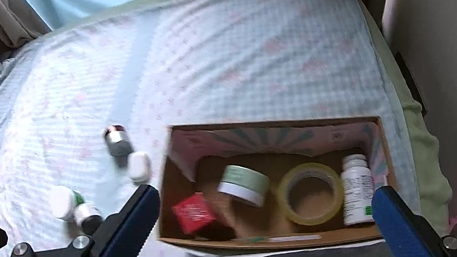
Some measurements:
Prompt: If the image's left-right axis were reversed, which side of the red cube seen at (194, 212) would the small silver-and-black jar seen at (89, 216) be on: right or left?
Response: right

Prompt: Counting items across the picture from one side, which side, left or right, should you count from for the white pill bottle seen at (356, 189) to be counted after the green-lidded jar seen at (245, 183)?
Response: left

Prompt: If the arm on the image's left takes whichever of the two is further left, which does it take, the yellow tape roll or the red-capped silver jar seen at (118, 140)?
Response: the red-capped silver jar

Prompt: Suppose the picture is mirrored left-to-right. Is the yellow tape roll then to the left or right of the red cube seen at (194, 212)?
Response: left

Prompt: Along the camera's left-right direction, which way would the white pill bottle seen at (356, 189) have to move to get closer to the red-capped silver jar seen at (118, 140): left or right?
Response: left

